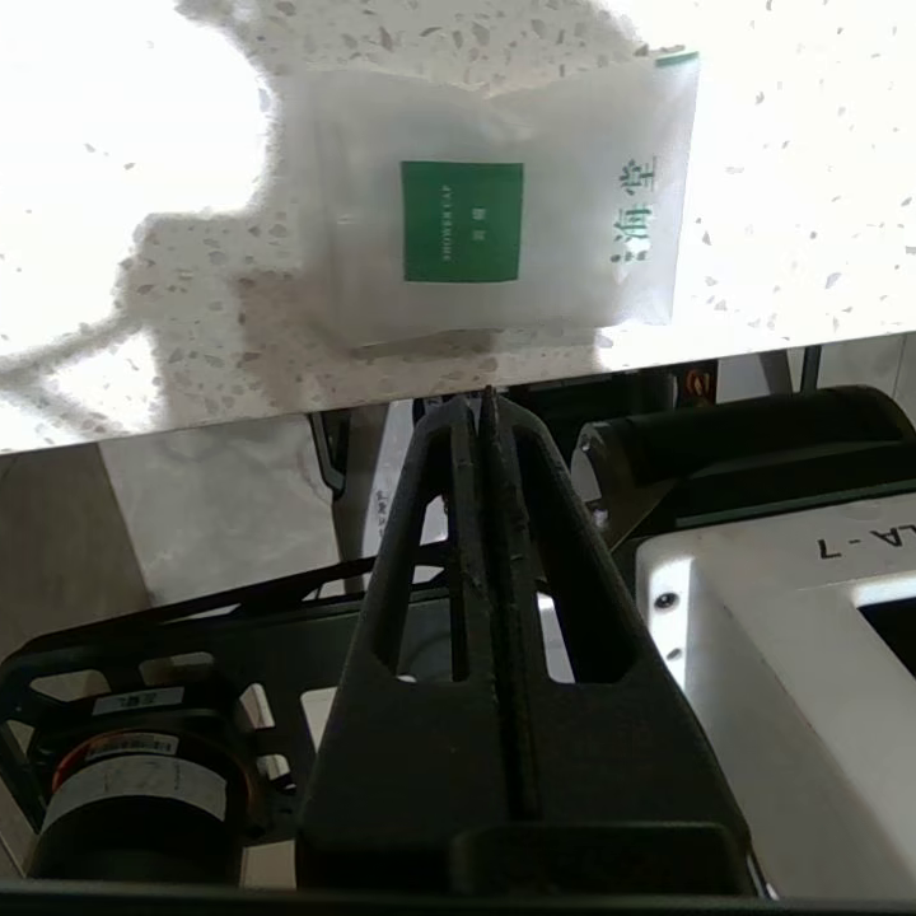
- length (the flat white sachet at (492, 209)): 90 mm.
- the flat white sachet at (492, 209) z distance from camera: 193 mm.
- required jaw opening for the flat white sachet at (492, 209): 54 mm.
